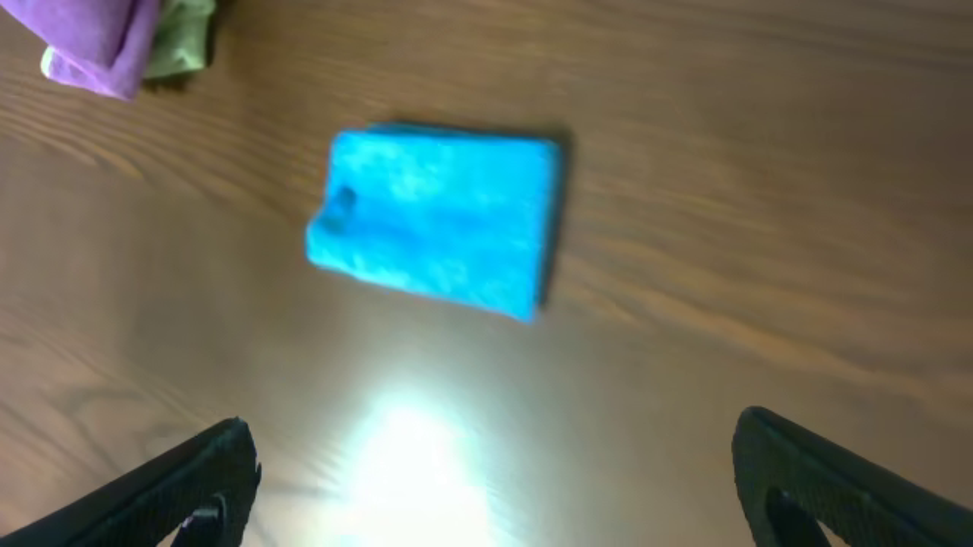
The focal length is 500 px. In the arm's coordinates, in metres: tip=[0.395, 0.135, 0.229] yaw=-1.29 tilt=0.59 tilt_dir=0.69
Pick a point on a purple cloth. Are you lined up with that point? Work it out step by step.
Purple cloth: at (96, 31)
Going straight down, the gripper lands at: (577, 361)
Error right in the picture ≈ -0.345 m
Error up in the picture ≈ 0.239 m
Picture right, in the arm's axes = (cos(yaw), sin(yaw)) = (cos(-1.29), sin(-1.29)) = (0.277, -0.961)
Picture up, in the arm's axes = (-sin(yaw), cos(yaw)) = (0.961, 0.277)
Move = error right × picture right + error up × picture up = -0.345 × (0.277, -0.961) + 0.239 × (0.961, 0.277) = (0.134, 0.398) m
New position = tip + move = (0.395, 0.135) + (0.134, 0.398) = (0.529, 0.533) m
Distance to move = √(0.134² + 0.398²) = 0.420 m
Lined up (within 0.02 m)? 0.420 ≥ 0.02, so no
